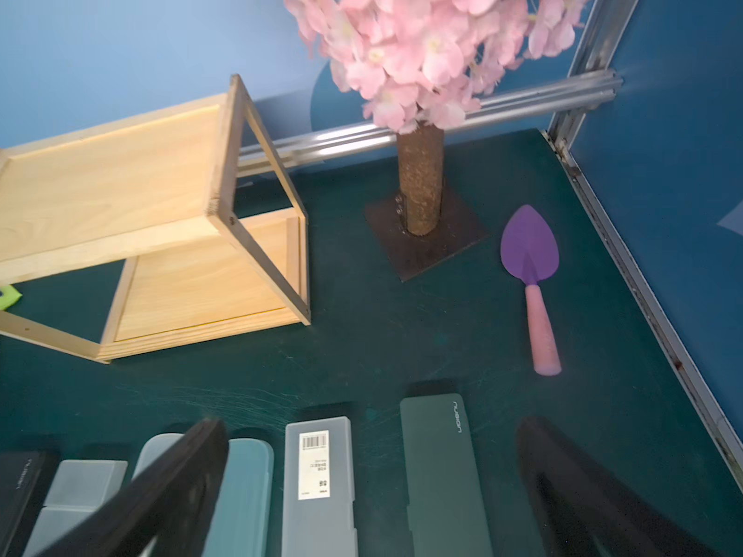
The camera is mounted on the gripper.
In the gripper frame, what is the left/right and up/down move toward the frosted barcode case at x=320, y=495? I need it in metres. left 0.047 metres, down 0.254 metres
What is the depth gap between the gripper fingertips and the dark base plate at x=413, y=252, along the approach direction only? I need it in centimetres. 36.0 centimetres
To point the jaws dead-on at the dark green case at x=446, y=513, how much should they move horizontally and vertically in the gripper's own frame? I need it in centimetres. right 7.8 centimetres, down 24.5 centimetres
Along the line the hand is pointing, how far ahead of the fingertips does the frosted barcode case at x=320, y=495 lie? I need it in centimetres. 12.5 centimetres
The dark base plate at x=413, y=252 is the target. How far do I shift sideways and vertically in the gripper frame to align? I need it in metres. right 0.069 metres, down 0.104 metres
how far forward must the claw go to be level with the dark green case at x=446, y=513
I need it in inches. 4.2 inches
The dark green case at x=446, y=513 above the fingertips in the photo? no
